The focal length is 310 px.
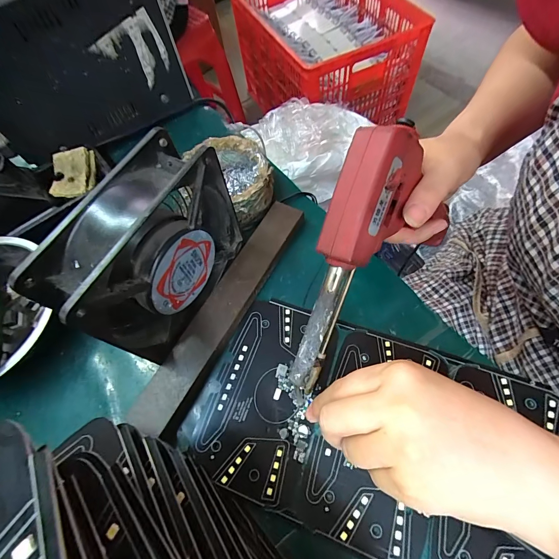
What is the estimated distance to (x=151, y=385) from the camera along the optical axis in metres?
0.225

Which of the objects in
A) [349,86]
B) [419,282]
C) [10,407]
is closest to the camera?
[10,407]

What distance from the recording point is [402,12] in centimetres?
115.5

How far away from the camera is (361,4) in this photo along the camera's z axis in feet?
4.082

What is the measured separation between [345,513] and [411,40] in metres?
1.346

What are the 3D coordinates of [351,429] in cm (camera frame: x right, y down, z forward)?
(3.8, 7.9, 16.4)

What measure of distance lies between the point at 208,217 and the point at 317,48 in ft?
4.031

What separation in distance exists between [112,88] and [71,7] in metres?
0.067

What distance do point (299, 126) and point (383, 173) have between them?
25.84 inches

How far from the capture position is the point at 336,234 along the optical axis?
18.4cm

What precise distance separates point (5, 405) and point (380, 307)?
29.9 centimetres

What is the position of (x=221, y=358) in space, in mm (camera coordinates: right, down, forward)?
(-45, 61, 241)

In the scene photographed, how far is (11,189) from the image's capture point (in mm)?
262

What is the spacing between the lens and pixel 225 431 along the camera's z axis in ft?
0.713

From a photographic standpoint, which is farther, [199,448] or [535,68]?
[535,68]

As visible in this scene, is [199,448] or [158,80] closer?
[199,448]

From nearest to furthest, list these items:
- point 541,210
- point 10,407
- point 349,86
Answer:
1. point 541,210
2. point 10,407
3. point 349,86

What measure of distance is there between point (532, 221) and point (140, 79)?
0.371 m

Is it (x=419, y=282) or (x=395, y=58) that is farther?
(x=395, y=58)

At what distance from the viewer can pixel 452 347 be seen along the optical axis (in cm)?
23.0

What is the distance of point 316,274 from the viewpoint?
0.878 ft

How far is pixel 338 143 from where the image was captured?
2.362 feet

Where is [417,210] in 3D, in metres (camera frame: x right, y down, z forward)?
(0.087, -0.043, 0.196)
